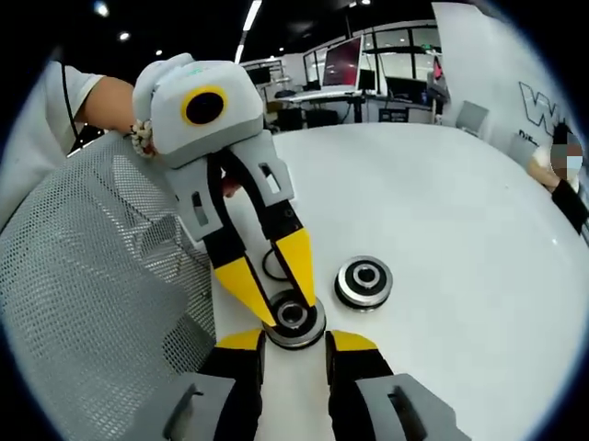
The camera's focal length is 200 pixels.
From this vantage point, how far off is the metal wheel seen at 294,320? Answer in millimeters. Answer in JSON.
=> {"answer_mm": 118}
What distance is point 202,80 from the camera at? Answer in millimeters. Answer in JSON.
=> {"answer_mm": 76}
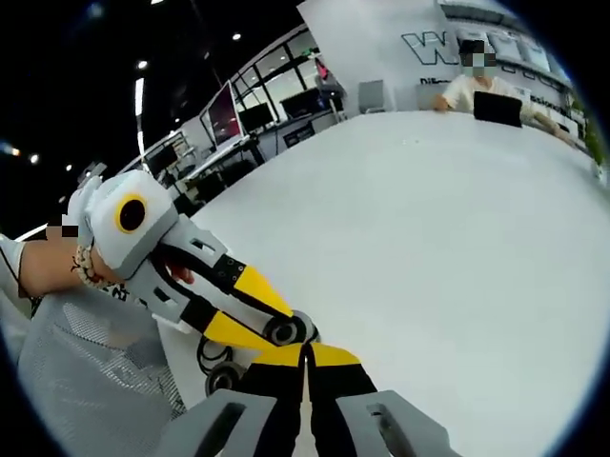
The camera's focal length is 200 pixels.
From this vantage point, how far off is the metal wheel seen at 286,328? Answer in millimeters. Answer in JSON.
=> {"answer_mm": 136}
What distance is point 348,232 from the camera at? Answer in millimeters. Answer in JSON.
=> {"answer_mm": 223}
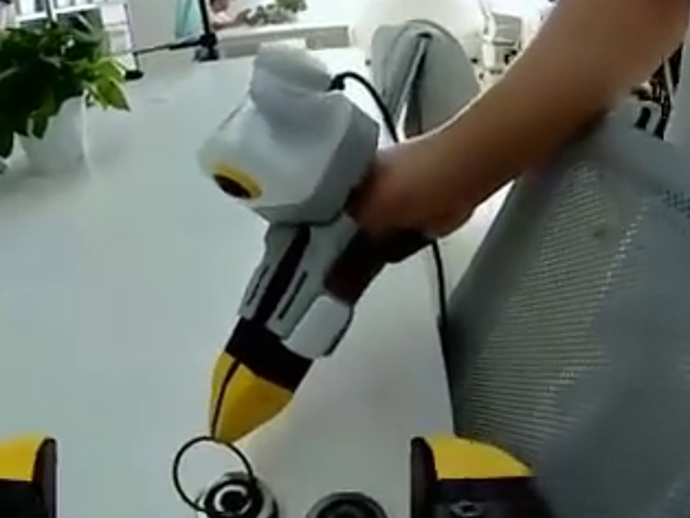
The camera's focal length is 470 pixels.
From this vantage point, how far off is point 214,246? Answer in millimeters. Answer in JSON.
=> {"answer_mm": 475}
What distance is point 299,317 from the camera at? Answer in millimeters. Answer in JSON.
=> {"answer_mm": 214}
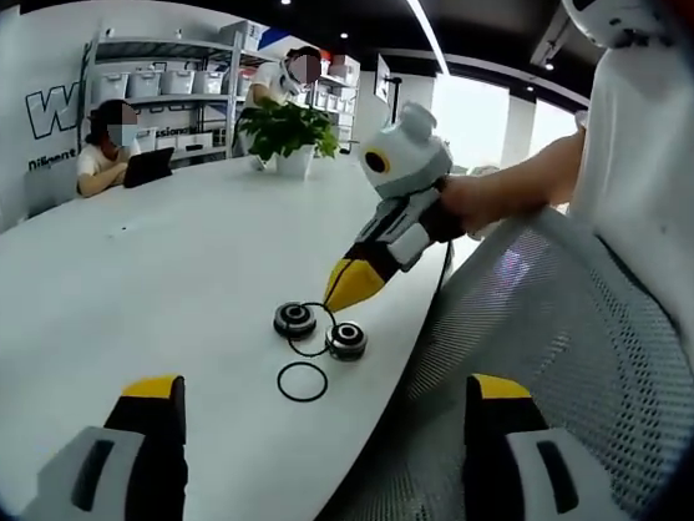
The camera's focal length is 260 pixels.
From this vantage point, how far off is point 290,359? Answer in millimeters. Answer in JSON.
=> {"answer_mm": 237}
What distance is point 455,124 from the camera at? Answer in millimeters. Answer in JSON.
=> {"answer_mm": 4747}
